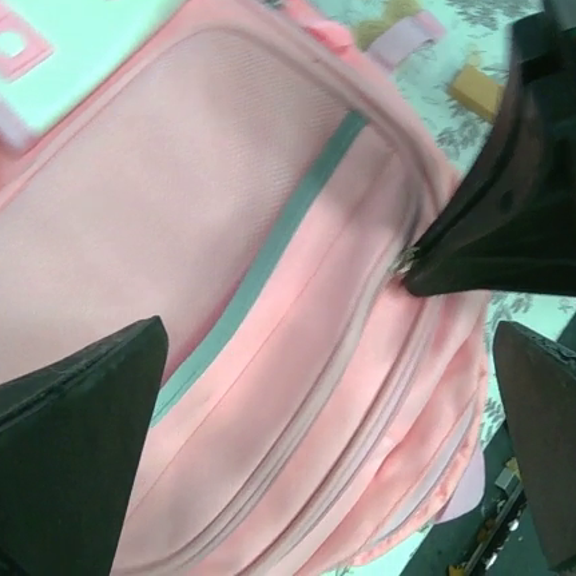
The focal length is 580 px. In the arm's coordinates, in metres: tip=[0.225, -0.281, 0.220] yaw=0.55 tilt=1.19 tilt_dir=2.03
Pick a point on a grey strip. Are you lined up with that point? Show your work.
Grey strip: pixel (353, 124)
Spot straight below the gripper: (278, 370)
Offset right in the image: about 0.029 m
Offset up in the image: about 0.107 m
Image right, in the arm's axes = (cos(yaw), sin(yaw)) = (cos(0.55), sin(0.55)) = (0.853, 0.523)
Image up, in the arm's axes = (-sin(yaw), cos(yaw)) = (-0.523, 0.853)
Move = offset right * image right + offset up * image up = 0.029 * (0.853, 0.523) + 0.107 * (-0.523, 0.853) = (-0.031, 0.106) m
New position = tip + move = (0.225, -0.281) + (-0.031, 0.106) = (0.194, -0.175) m
Distance to move = sqrt((-0.031)^2 + 0.106^2) = 0.110 m
Lined up (within 0.02 m)? 0.110 >= 0.02, so no
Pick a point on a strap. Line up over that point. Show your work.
Strap: pixel (420, 31)
Spot straight below the gripper: (278, 370)
Offset right in the image: about 0.119 m
Offset up in the image: about 0.274 m
Image right, in the arm's axes = (cos(yaw), sin(yaw)) = (cos(0.55), sin(0.55)) = (0.853, 0.523)
Image up, in the arm's axes = (-sin(yaw), cos(yaw)) = (-0.523, 0.853)
Move = offset right * image right + offset up * image up = 0.119 * (0.853, 0.523) + 0.274 * (-0.523, 0.853) = (-0.042, 0.296) m
New position = tip + move = (0.225, -0.281) + (-0.042, 0.296) = (0.183, 0.015) m
Distance to move = sqrt((-0.042)^2 + 0.296^2) = 0.299 m
Lined up already (within 0.02 m)? 0.299 >= 0.02, so no
